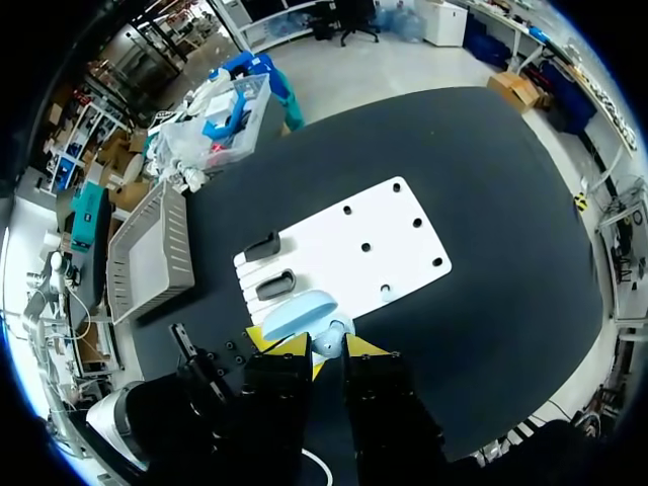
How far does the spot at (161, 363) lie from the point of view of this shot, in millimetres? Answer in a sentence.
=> The spot at (161, 363) sits 349 mm from the camera.
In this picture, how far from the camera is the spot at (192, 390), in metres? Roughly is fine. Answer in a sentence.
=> The spot at (192, 390) sits 0.11 m from the camera.
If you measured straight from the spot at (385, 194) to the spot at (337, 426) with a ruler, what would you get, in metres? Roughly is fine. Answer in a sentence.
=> The straight-line distance between the spot at (385, 194) and the spot at (337, 426) is 0.37 m.
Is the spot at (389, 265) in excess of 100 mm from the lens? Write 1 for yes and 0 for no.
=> 1
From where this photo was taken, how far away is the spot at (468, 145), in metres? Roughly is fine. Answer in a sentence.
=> The spot at (468, 145) has a depth from the camera of 0.29 m.
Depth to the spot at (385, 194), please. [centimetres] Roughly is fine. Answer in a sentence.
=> In this image, the depth of the spot at (385, 194) is roughly 30 cm.
